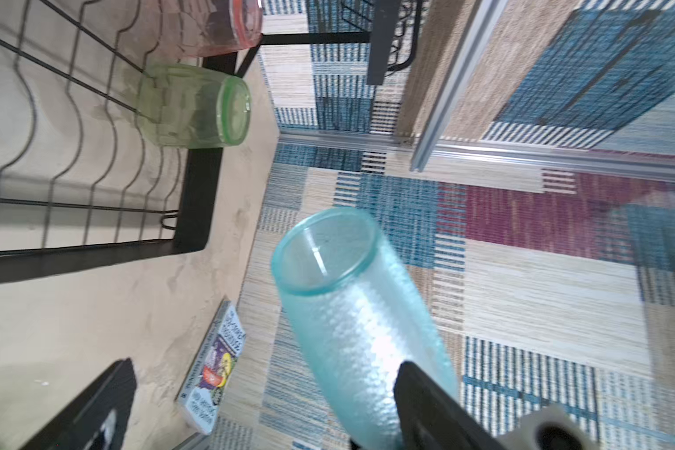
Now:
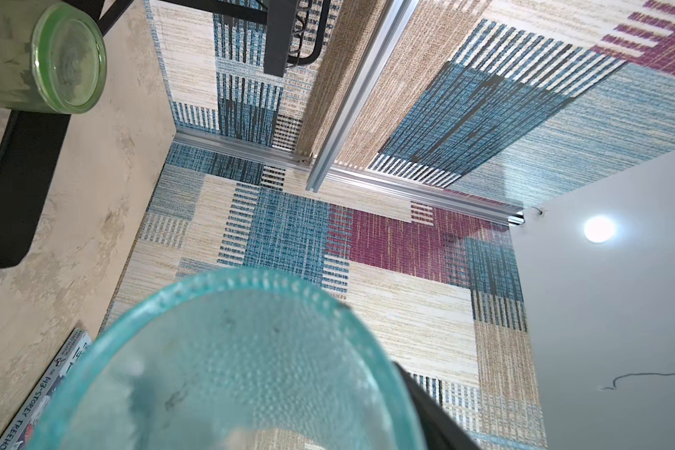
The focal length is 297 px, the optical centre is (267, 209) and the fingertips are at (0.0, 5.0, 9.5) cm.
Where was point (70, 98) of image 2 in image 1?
[234, 135]
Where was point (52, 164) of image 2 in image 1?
[217, 179]
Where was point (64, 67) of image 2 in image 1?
[231, 117]
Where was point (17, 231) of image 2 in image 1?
[201, 226]
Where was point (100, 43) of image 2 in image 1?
[247, 94]
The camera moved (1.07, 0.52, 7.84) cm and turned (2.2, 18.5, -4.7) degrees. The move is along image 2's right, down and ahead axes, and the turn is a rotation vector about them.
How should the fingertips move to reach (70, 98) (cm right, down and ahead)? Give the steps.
Same point in image 1: (234, 135)
Lens distortion: small
Without the rotation = (234, 135) rotated by (-2.2, -18.5, 4.7) degrees = (137, 134)
Disparity in x = 137 - 70 = 67 px
Pixels from centre = 137 - 267 = -130 px
Depth = (focal length × move right - pixels from centre × move ahead) / disparity = (297 × 1.07 - (-130) × 7.84) / 67 = (317.79 - (-1019.2)) / 67 = 1336.99 / 67 = 20.0 cm
Right of the camera ≈ -13.2 cm
Down from the camera ≈ -7.0 cm
From the fingertips = (right, down, depth) - fingertips = (-13.2, -7.0, 20.0) - (0.0, 5.0, 9.5) = (-13.2, -12.0, 10.5) cm
Between the fingers? no
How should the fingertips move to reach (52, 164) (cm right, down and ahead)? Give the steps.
Same point in image 1: (217, 179)
Lens distortion: small
Without the rotation = (217, 179) rotated by (-2.2, -18.5, 4.7) degrees = (112, 179)
Disparity in x = 112 - 52 = 60 px
Pixels from centre = 112 - 267 = -155 px
Depth = (focal length × move right - pixels from centre × move ahead) / disparity = (297 × 1.07 - (-155) × 7.84) / 60 = (317.79 - (-1215.2)) / 60 = 1532.99 / 60 = 25.5 cm
Right of the camera ≈ -18.4 cm
Down from the camera ≈ -3.6 cm
From the fingertips = (right, down, depth) - fingertips = (-18.4, -3.6, 25.5) - (0.0, 5.0, 9.5) = (-18.4, -8.6, 16.0) cm
Between the fingers? no
